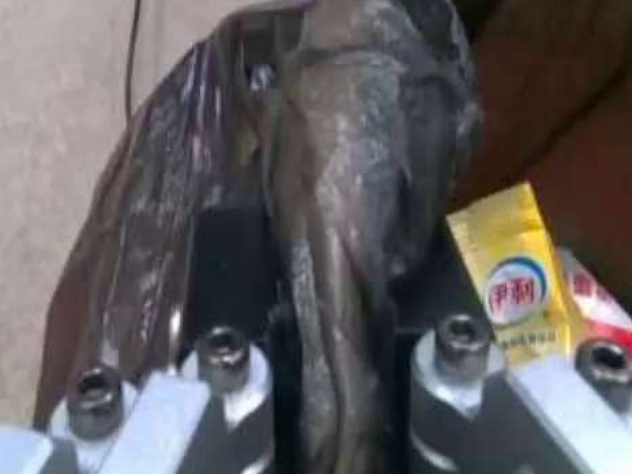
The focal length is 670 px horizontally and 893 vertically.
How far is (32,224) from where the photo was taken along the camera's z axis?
655 mm

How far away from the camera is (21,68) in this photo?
2.514 feet

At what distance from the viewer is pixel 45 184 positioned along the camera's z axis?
67.9 centimetres

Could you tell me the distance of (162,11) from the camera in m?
0.81

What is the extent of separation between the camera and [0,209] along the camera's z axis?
0.66 m

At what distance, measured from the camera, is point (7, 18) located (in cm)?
81.3

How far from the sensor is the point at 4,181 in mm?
681

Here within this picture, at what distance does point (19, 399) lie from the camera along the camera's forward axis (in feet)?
1.85

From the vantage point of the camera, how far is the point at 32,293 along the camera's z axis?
2.020 feet
